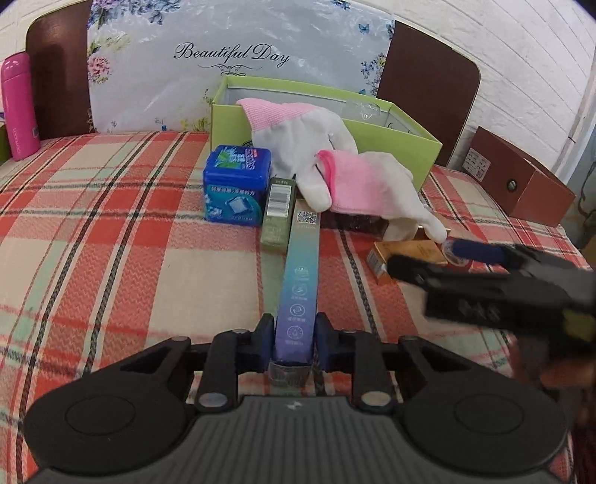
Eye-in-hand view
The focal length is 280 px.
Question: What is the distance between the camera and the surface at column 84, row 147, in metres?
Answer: Approximately 0.306 m

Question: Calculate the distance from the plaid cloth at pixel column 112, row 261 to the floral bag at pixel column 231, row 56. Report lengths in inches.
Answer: Approximately 12.9 in

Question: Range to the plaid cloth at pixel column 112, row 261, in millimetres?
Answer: Approximately 192 mm

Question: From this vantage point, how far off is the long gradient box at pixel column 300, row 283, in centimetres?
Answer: Approximately 15.4 cm

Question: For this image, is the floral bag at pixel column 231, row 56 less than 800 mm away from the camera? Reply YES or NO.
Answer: YES

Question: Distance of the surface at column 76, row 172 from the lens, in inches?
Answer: Approximately 10.3 in

